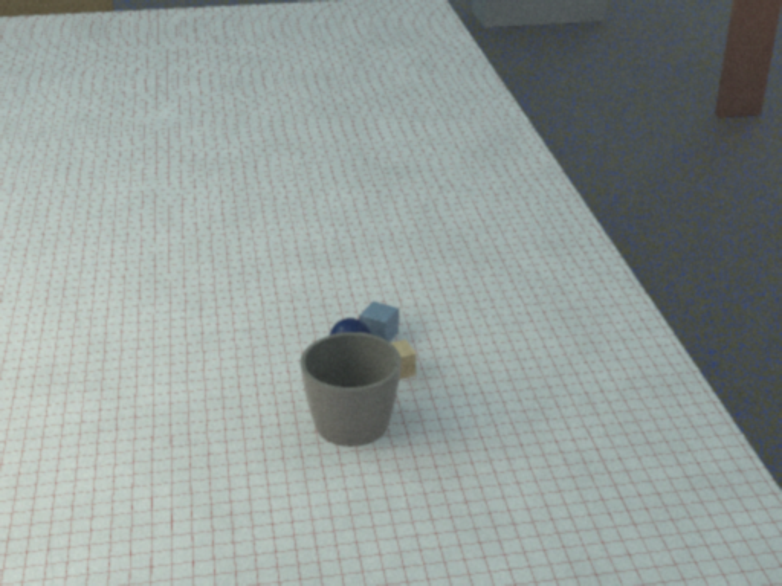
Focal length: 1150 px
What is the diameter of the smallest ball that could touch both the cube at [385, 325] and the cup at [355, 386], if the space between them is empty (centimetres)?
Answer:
8.2cm
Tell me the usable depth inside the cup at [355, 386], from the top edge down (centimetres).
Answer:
6.2cm
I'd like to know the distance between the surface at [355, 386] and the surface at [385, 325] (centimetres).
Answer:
9.0cm
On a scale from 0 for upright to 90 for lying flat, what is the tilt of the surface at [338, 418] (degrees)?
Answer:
10°
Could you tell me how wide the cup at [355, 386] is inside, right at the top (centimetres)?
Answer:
7.7cm
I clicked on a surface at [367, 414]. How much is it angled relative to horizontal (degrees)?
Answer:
81°
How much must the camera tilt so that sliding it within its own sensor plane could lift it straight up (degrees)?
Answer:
32°
